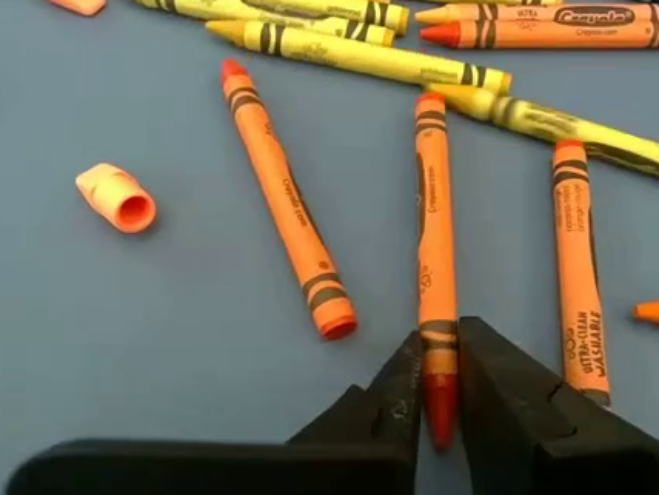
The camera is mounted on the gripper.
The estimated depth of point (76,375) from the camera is one hundred seven millimetres.
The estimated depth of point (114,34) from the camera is one hundred fifty-eight millimetres.
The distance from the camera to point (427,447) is ninety-nine millimetres.
